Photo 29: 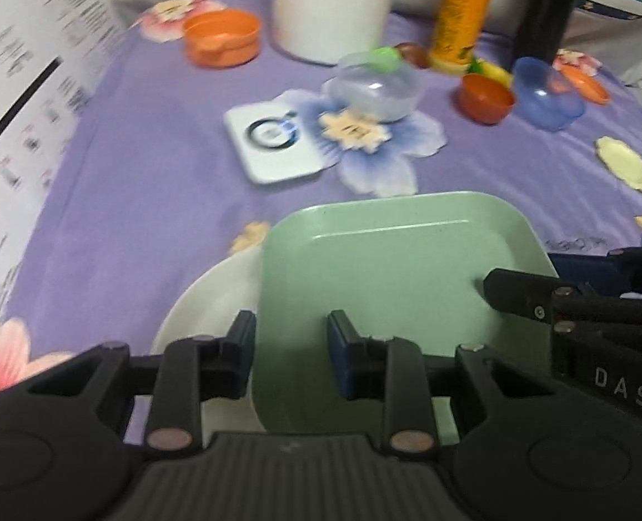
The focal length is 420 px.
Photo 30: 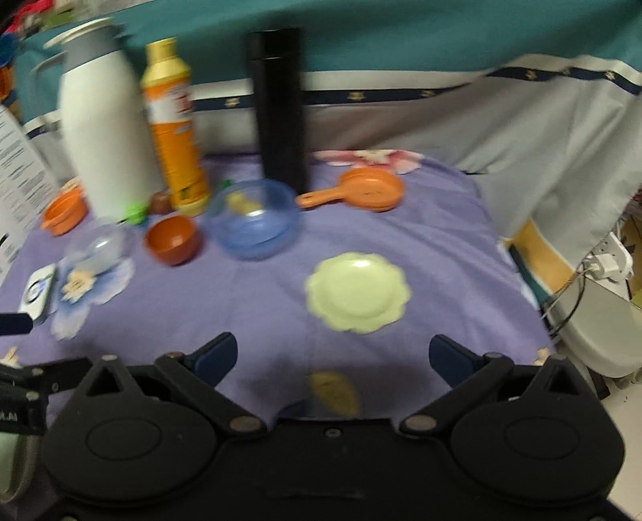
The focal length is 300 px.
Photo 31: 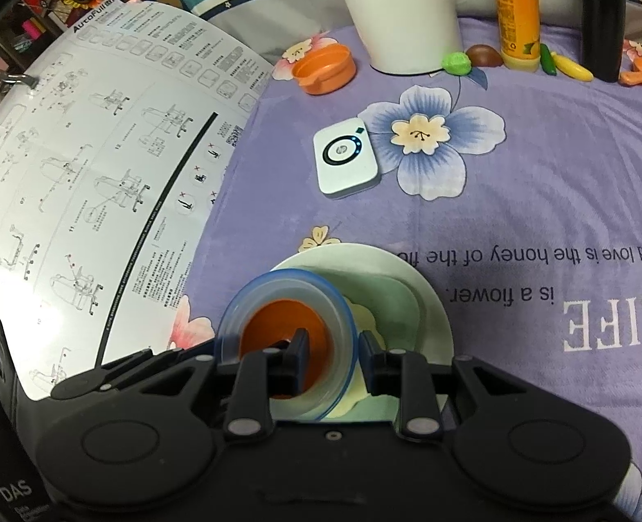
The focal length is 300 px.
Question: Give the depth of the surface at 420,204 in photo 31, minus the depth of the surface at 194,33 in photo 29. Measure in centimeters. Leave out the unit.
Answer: -16.4

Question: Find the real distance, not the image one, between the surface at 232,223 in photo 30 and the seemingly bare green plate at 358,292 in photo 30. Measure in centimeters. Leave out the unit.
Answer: 17.6

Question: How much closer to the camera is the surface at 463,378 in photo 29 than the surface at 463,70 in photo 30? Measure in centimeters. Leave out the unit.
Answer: 19.8

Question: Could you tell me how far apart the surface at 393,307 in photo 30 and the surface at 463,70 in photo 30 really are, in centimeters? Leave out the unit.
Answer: 30.4

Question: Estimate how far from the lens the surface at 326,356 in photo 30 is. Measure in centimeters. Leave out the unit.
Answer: 24.4

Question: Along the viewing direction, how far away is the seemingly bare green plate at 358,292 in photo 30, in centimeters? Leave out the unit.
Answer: 29.0

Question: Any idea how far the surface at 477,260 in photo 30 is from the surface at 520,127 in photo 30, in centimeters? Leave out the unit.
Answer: 26.9

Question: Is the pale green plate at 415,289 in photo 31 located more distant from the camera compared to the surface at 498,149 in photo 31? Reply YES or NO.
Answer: NO

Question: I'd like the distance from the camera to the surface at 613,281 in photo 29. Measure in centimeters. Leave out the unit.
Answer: 15.2

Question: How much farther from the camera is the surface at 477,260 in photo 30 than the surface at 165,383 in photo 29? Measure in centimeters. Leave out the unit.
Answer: 24.4

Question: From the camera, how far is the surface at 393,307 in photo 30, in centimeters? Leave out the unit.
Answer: 27.4

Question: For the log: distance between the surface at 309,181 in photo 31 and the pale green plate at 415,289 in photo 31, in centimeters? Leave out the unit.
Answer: 17.8

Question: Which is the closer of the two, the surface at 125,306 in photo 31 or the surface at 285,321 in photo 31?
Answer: surface at 285,321 in photo 31

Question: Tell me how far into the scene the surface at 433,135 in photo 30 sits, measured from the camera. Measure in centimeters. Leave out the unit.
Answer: 42.5

